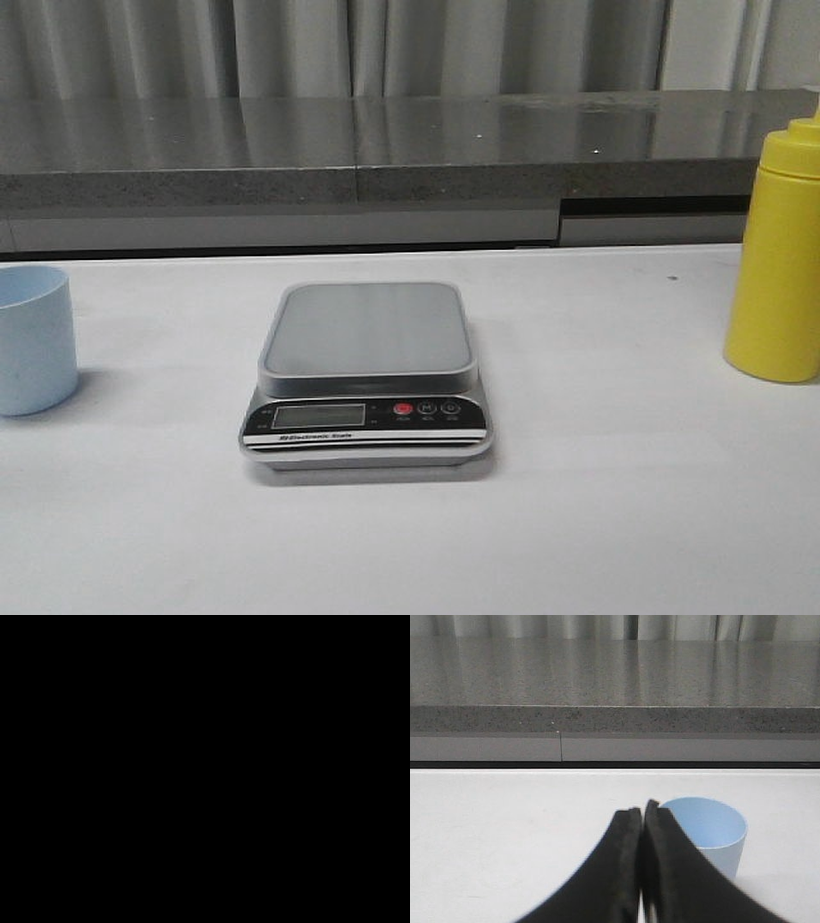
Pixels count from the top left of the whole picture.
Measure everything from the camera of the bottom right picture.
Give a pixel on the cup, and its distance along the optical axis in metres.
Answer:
(709, 827), 0.382 metres

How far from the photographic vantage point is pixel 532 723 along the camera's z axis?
0.593 m

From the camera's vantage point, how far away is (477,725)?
1.964 ft

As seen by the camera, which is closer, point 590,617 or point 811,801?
point 811,801

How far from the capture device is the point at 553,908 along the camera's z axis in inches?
2.84

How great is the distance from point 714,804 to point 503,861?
0.216m

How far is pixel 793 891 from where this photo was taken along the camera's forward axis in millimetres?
384

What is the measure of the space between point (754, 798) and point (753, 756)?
105mm

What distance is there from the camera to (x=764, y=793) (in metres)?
0.546

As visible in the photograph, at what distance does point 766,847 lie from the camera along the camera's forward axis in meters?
0.444

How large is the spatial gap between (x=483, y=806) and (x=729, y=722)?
1.120ft

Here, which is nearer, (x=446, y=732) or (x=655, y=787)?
(x=655, y=787)

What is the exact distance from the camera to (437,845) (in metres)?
0.465

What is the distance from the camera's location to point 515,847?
458 millimetres

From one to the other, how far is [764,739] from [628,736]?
0.655 ft

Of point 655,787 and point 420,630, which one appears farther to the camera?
point 420,630

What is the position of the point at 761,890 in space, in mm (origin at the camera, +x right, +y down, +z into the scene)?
(135, 110, 388)

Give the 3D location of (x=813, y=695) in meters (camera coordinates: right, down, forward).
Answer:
(0.297, -0.110, 0.609)
